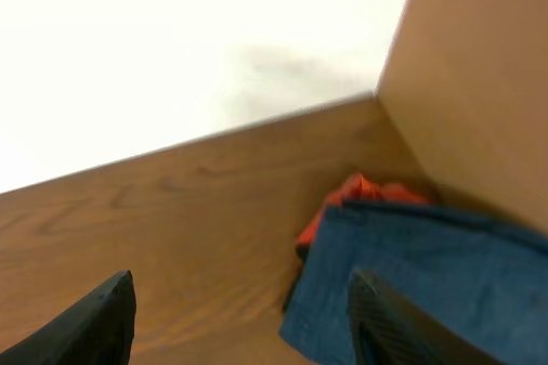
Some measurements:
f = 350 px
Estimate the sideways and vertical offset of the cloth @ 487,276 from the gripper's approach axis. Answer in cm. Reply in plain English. It's 26.3 cm right and 18.7 cm down in the gripper's frame.
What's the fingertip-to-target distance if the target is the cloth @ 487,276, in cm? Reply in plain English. Close to 39.0 cm.
